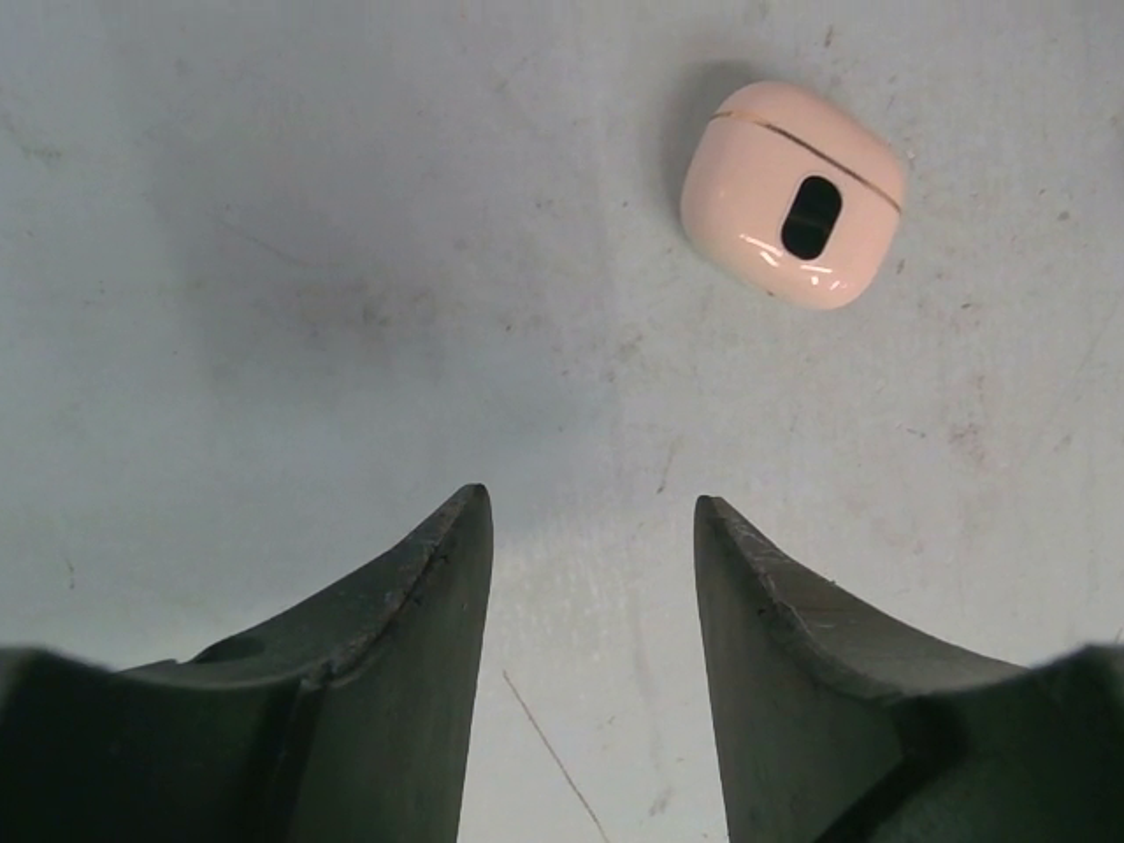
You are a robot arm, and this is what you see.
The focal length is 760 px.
Operator: If I add a logo on one half, which half keeps it off the pale pinkish case at pixel 792,194, left or right?
Robot: Left
Operator: Does the pale pinkish case at pixel 792,194 lie within pixel columns 0 to width / 2?
Robot: No
